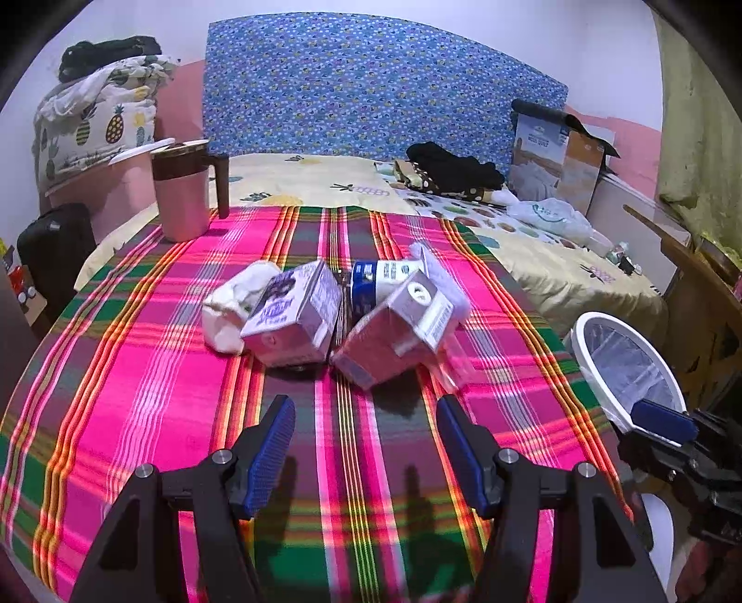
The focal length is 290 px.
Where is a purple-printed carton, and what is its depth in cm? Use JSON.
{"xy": [291, 319], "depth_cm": 16.5}
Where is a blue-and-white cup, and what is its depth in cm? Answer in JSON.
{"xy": [380, 280], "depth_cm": 22.1}
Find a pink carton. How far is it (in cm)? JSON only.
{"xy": [394, 338], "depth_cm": 15.4}
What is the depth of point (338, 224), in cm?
40.7
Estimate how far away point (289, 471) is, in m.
0.143
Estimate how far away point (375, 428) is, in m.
0.173
